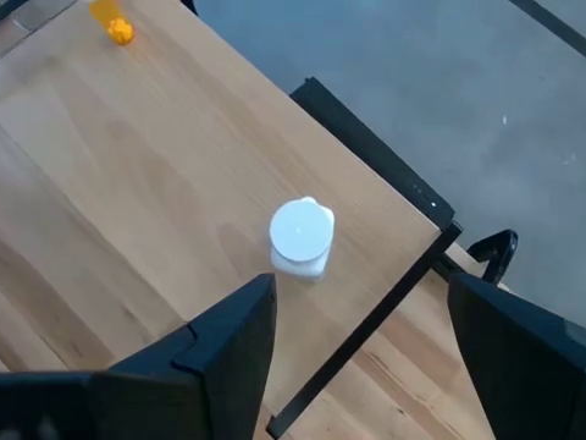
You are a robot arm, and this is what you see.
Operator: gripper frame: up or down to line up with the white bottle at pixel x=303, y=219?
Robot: down
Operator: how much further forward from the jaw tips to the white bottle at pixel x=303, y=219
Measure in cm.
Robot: 13.3 cm
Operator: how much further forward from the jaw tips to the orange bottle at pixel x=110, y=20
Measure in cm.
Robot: 28.3 cm
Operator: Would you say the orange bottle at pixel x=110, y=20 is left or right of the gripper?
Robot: left
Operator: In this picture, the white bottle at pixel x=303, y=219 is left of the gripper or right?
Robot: left
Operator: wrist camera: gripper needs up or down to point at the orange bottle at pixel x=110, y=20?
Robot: up
